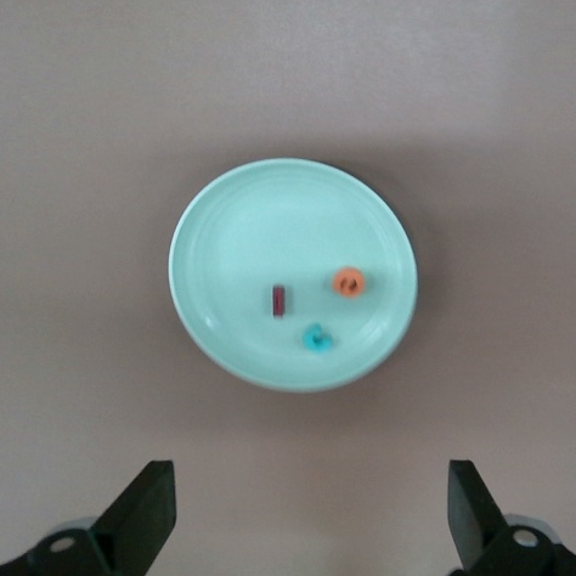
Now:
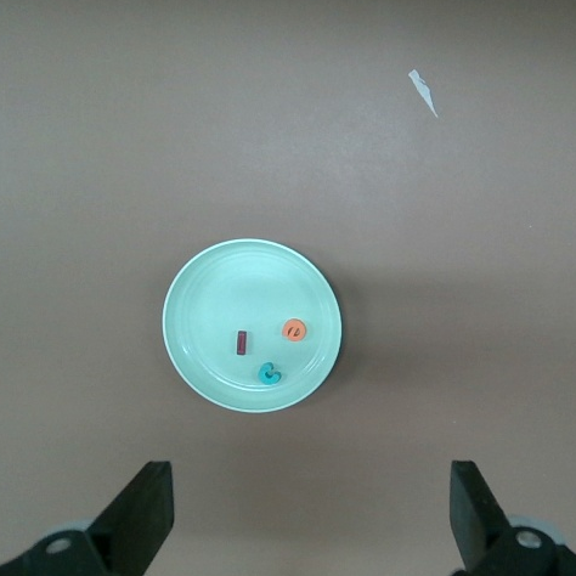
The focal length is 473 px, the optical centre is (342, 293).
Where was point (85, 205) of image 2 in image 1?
[39, 118]
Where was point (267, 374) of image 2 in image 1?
[315, 339]
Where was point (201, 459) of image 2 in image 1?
[236, 439]
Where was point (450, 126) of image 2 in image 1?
out of view
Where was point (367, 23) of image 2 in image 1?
out of view
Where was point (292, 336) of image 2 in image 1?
[346, 289]
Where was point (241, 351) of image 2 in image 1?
[278, 312]
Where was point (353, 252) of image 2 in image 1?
[429, 169]
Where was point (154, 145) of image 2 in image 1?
[126, 15]
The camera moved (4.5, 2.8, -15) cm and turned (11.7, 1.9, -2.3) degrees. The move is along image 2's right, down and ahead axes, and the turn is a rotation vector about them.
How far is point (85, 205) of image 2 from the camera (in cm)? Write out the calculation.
Match in image 1: (39, 118)
Lens distortion: small
Without the rotation = (39, 118) rotated by (-11.7, -1.9, 2.3) degrees = (39, 207)
Parallax in x = 39 - 85 = -46 px
Pixels from centre = 39 - 342 = -303 px
Depth = (focal length * move right - pixels from centre * move ahead) / parallax = (473 * 4.5 - (-303) * (-15)) / (-46) = (2128.5 - 4545) / (-46) = -2416.5 / (-46) = 52.5 cm
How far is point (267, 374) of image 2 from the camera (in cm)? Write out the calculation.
Match in image 1: (315, 339)
Lens distortion: small
Without the rotation = (315, 339) rotated by (-11.7, -1.9, 2.3) degrees = (294, 439)
Parallax in y = 439 - 374 = 65 px
Pixels from centre = 439 - 293 = 146 px
Depth = (focal length * move down - pixels from centre * move ahead) / parallax = (473 * 2.8 - 146 * (-15)) / 65 = (1324.4 - (-2190)) / 65 = 3514.4 / 65 = 54.1 cm
